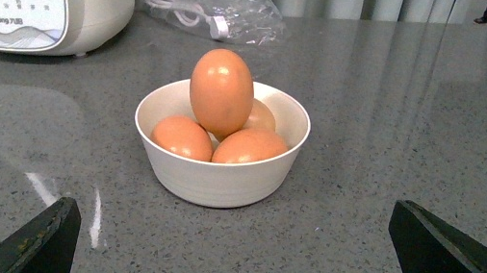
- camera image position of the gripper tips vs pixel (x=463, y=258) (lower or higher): higher
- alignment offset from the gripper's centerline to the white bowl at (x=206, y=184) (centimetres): left: 0.3; down: 7.7
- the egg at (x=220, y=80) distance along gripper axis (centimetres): 14.5
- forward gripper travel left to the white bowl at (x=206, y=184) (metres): 0.106
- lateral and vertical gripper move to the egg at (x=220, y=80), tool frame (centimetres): right: 0.6; down: 2.6
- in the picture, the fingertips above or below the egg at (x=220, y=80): below
